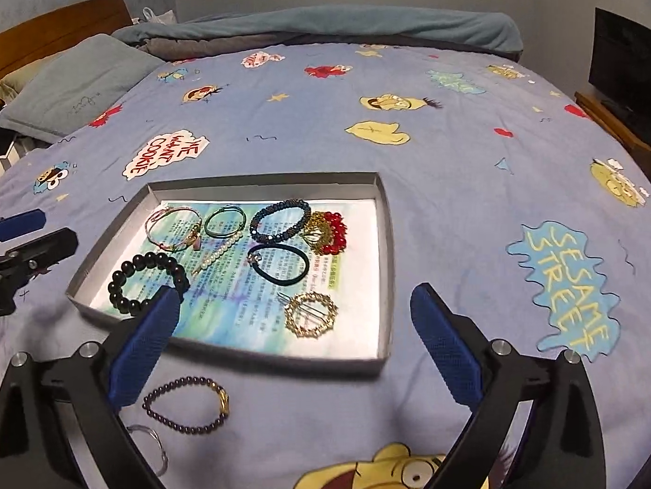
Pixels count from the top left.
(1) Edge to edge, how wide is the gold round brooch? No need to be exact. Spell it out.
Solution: four centimetres
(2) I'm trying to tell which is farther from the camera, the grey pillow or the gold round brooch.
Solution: the grey pillow
